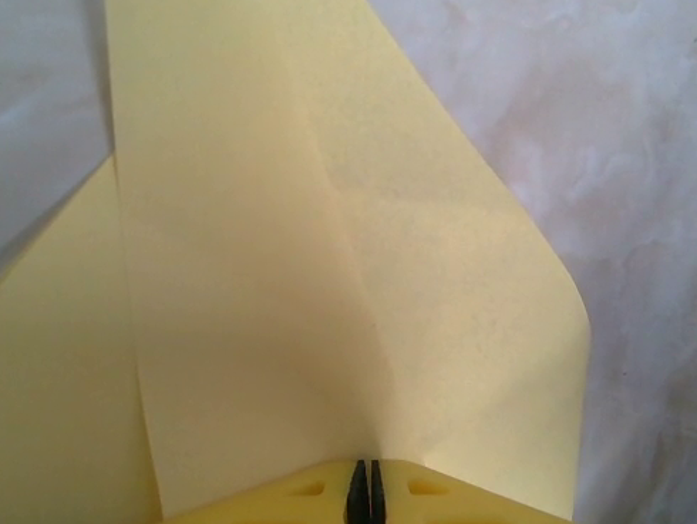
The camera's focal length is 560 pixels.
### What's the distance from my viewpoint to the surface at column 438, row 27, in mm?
Approx. 89 millimetres

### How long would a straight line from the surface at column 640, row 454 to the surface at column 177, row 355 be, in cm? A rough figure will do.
Approx. 14 centimetres

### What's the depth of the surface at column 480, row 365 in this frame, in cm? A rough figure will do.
Approx. 11 centimetres

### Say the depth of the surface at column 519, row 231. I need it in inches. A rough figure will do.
Approx. 4 inches

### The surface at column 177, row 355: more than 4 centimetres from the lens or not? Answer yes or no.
Yes

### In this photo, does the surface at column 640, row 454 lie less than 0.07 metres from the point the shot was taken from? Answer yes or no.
No

